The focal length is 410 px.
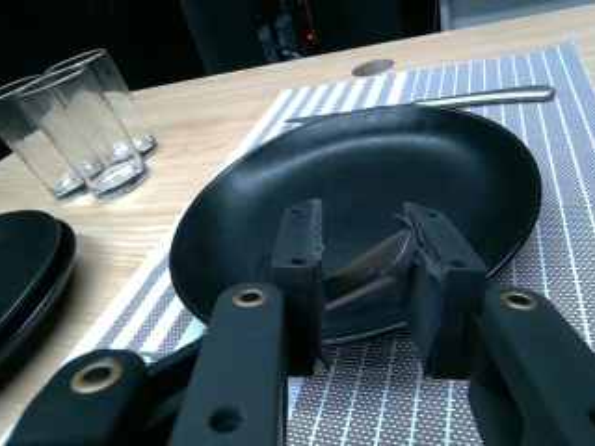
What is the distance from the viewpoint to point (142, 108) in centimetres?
62.2

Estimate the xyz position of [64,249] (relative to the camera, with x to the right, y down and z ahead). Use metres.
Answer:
(-0.157, 0.018, 0.284)

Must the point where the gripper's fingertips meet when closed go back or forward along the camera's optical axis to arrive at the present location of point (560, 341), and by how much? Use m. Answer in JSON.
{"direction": "back", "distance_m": 0.054}

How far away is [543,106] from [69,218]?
0.422 m

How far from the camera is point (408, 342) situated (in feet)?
0.582

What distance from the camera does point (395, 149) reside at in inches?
11.12

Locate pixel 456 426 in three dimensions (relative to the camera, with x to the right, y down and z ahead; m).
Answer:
(0.059, 0.076, 0.145)

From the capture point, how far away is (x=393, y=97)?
0.380 m

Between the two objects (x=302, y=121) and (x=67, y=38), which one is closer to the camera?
(x=302, y=121)

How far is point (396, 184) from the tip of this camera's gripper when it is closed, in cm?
15.7

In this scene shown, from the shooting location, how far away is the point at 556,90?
11.82 inches

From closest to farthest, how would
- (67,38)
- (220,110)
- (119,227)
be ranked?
(119,227) → (220,110) → (67,38)

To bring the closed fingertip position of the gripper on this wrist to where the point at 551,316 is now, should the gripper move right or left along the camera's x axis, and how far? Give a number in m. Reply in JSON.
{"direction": "right", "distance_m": 0.024}

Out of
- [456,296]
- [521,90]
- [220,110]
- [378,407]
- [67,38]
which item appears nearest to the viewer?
[456,296]

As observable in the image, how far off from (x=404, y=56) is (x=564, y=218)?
32.2 cm

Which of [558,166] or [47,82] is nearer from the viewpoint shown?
[558,166]

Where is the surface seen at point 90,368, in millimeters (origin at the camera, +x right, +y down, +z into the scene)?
(-29, 21, 60)

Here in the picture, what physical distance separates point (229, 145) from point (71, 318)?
21.2 centimetres

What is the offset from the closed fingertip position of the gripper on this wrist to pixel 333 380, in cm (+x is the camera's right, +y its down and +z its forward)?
(-0.1, 6.2, 6.4)

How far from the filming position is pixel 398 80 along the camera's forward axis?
407 mm

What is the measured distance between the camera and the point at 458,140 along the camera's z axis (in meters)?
0.253

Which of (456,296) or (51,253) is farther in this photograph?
(51,253)

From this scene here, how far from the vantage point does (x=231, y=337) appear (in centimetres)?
6.2

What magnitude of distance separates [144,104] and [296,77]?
261 mm

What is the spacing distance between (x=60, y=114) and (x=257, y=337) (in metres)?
0.358

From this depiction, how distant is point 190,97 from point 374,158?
0.392 m

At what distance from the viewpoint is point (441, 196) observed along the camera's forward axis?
23.4 cm
